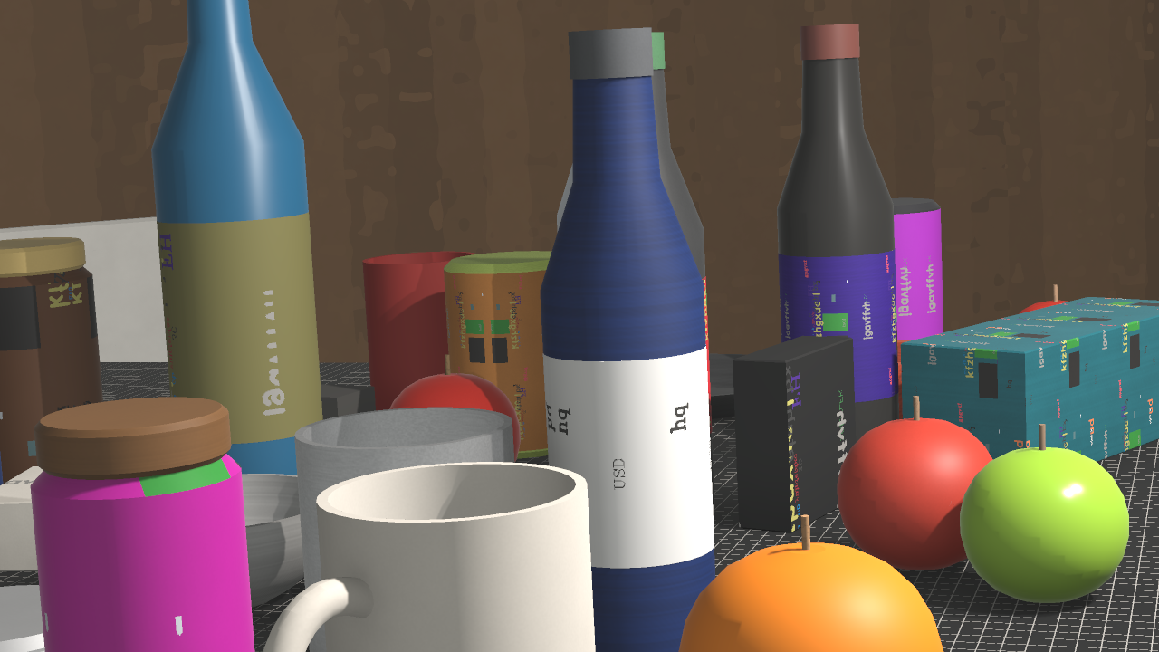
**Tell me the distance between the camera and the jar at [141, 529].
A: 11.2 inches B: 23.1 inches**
B: 23.1 inches

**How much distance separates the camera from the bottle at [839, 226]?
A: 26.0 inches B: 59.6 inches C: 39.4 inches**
C: 39.4 inches

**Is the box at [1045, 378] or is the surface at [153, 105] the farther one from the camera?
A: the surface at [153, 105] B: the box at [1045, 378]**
A: the surface at [153, 105]

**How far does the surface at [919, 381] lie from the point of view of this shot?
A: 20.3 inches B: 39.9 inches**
B: 39.9 inches

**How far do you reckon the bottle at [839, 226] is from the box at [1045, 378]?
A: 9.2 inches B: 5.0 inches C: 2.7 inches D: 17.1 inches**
B: 5.0 inches

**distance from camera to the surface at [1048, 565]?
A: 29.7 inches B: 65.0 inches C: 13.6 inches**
A: 29.7 inches

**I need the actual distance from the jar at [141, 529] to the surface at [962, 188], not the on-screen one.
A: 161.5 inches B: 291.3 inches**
A: 161.5 inches

